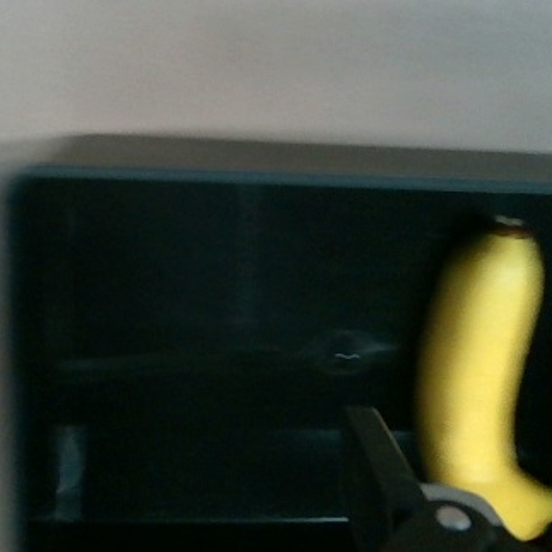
Question: Forward gap along the gripper's pointing direction between gripper tips and the banana at (481,364), in mm? Just the number.
Answer: 147

Question: Can you see if the banana at (481,364) is left of the fingertips?
Answer: No

